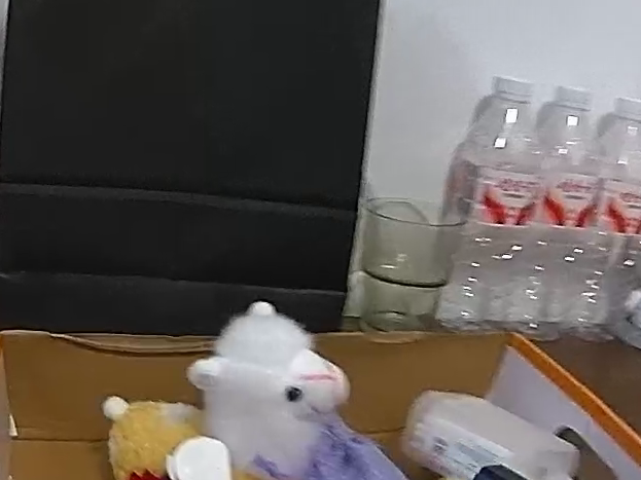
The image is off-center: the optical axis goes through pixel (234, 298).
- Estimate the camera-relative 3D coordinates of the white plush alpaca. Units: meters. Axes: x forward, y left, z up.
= [0.330, -0.018, -0.043]
